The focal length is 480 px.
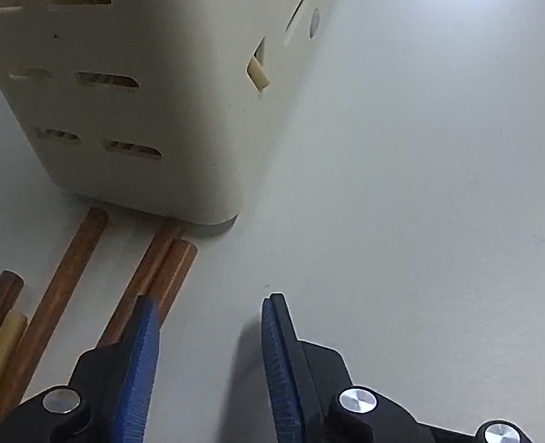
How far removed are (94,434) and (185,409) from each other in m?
0.044

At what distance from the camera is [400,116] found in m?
0.160

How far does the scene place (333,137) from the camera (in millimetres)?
157

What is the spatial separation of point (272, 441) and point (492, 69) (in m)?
0.159

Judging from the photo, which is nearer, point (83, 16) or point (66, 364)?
point (83, 16)

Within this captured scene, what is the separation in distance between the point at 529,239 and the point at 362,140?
0.207ft

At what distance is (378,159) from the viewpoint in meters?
0.149

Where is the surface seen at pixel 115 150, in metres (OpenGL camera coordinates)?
(-0.042, 0.019, -0.121)

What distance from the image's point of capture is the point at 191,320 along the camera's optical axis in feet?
0.403

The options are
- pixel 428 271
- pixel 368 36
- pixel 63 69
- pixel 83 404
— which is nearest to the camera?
pixel 83 404

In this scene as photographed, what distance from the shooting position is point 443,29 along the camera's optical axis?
0.192 meters

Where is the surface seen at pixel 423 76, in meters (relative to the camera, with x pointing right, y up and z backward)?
(0.059, 0.055, -0.172)

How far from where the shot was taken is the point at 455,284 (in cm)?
12.1

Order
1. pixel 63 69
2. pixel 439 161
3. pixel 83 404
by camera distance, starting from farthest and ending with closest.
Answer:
pixel 439 161, pixel 63 69, pixel 83 404

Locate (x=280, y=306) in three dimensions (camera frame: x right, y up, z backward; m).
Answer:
(0.002, -0.020, -0.112)

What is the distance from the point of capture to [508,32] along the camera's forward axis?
19.0 cm

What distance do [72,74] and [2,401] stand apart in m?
0.090

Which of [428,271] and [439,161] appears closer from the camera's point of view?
[428,271]

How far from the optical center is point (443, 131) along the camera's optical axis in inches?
6.06

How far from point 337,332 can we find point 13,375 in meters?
0.089

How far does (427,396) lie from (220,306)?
58 millimetres

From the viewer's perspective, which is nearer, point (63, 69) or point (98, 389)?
point (98, 389)

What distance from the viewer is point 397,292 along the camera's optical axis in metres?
0.121
